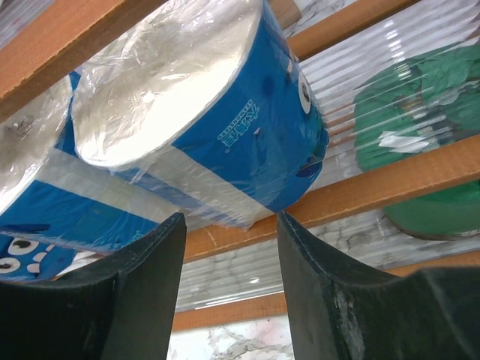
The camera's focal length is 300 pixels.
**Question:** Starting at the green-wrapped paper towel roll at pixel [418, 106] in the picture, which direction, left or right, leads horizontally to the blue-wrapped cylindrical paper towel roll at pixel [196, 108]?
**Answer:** left

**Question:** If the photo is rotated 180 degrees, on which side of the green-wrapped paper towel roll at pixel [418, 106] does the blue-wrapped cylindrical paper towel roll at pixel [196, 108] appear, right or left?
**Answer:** right

